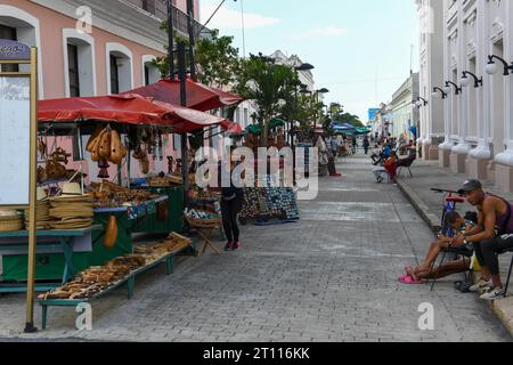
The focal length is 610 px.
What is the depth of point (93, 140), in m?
7.816
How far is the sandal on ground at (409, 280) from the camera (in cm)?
753.9
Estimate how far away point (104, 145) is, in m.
7.688
